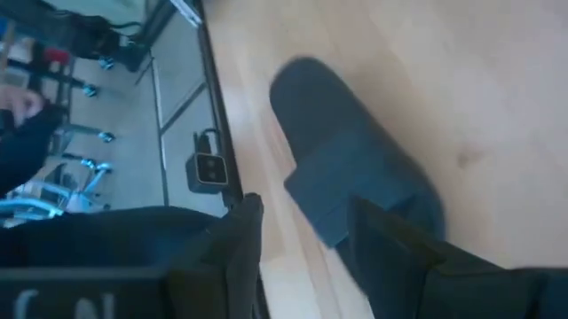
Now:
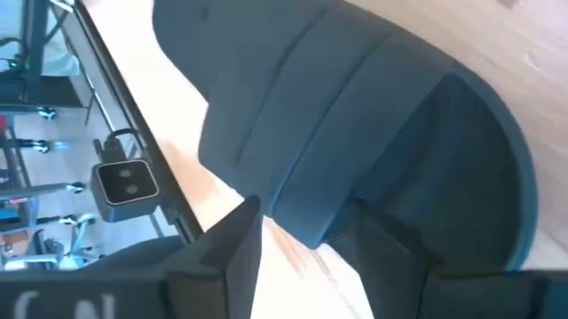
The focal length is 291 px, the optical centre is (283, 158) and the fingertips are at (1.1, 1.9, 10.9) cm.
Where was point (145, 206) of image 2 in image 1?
[215, 189]
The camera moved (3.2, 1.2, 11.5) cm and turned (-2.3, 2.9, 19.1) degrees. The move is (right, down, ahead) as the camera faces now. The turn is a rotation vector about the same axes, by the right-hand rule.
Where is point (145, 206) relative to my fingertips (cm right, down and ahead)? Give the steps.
In image 1: (215, 189)
Lens distortion: small
Without the rotation = (215, 189) rotated by (2.3, -2.9, -19.1) degrees = (212, 201)
Shift in x = 212 - 145 = 67 px
Pixels from centre = 212 - 283 = -71 px
Depth = (focal length * move right - pixels from centre * move ahead) / shift = (291 * 3.2 - (-71) * 11.5) / 67 = (931.2 - (-816.5)) / 67 = 1747.7 / 67 = 26.1 cm
Right of the camera ≈ -12.5 cm
Down from the camera ≈ 4.4 cm
Offset = (right, down, depth) - fingertips = (-12.5, 4.4, 26.1) - (1.1, 1.9, 10.9) = (-13.6, 2.5, 15.2) cm
Between the fingers? no
